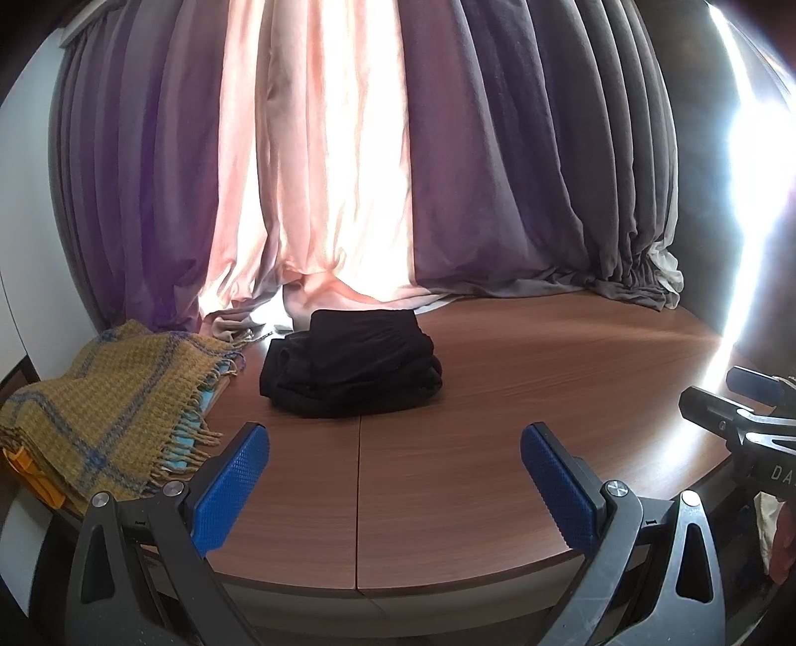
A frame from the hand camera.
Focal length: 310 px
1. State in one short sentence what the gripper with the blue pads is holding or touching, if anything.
The gripper is open and not holding anything.
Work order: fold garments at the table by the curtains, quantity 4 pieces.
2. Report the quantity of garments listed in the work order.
4 pieces
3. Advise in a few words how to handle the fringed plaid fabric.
Grip gently, avoid snagging the fringe.
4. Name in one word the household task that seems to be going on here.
Folding
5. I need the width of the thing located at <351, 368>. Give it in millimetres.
262 millimeters
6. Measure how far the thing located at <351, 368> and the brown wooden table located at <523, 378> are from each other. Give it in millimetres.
270 millimeters
